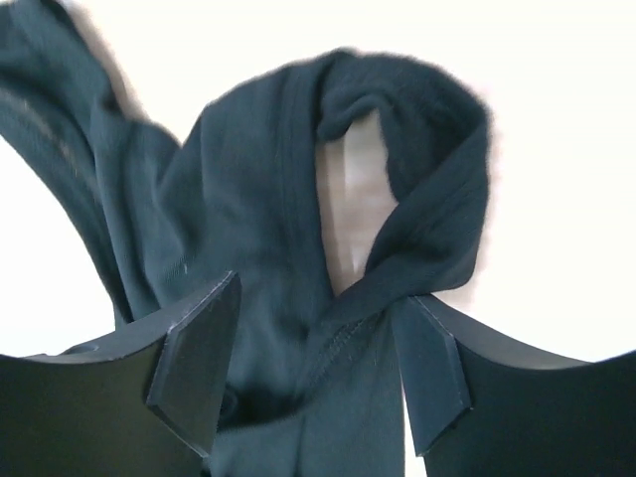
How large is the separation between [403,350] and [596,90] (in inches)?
3.81

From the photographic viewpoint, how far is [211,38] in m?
0.152

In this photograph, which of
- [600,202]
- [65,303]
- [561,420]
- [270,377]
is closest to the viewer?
[561,420]

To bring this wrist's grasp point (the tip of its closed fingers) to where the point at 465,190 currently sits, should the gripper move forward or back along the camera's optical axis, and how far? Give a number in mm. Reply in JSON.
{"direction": "back", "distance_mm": 23}

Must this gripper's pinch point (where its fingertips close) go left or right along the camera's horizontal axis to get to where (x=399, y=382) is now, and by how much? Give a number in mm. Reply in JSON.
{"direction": "right", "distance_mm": 37}

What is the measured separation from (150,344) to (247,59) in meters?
0.114

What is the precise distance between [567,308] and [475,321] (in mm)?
55

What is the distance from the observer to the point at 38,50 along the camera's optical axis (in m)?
0.173

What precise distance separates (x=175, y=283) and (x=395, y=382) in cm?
10.9

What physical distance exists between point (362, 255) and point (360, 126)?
0.163ft

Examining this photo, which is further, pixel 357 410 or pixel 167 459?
pixel 357 410

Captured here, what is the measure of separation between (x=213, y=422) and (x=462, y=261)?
3.80 inches

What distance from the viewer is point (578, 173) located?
11.8cm

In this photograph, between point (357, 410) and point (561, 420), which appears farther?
point (357, 410)

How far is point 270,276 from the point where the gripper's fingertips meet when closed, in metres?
0.026

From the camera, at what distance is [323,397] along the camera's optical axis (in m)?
0.173

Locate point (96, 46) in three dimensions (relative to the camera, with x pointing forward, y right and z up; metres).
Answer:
(0.176, -0.102, 0.087)

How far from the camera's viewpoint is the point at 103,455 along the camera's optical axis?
65mm

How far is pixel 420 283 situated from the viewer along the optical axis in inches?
5.26

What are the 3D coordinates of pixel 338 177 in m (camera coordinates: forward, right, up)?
(0.149, 0.007, 0.023)

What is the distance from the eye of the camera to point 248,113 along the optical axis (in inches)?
5.86

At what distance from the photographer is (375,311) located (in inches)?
5.88

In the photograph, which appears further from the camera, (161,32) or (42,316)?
(42,316)

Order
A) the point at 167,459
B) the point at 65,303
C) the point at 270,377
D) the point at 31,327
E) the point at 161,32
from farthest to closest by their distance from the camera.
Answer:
the point at 31,327, the point at 65,303, the point at 270,377, the point at 161,32, the point at 167,459

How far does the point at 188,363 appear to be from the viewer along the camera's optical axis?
0.315ft

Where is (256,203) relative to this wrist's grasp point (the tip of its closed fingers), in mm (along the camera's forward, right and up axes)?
(8, -22, 32)

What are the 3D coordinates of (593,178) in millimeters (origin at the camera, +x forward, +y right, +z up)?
(117, 83, 18)
